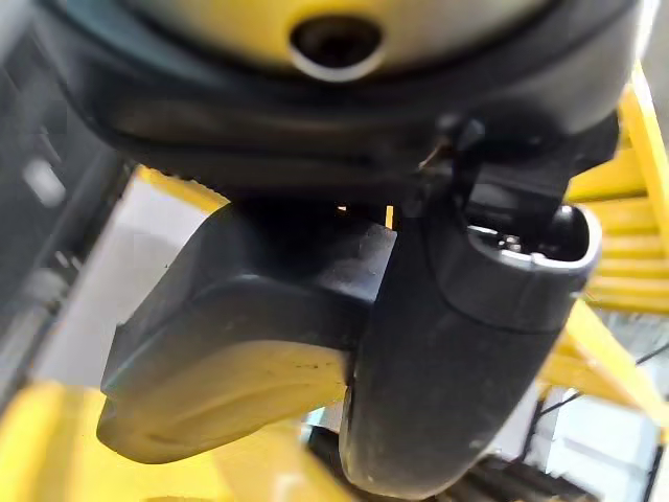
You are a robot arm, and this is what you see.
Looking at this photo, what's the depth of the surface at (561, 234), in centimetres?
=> 6.4 cm.
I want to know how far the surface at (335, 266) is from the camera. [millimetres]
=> 90 mm.
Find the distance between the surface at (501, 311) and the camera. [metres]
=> 0.062 m.
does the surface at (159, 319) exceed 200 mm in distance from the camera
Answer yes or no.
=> No.
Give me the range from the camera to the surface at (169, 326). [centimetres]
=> 9.5 cm.
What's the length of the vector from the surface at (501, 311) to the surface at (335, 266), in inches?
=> 1.8 in.
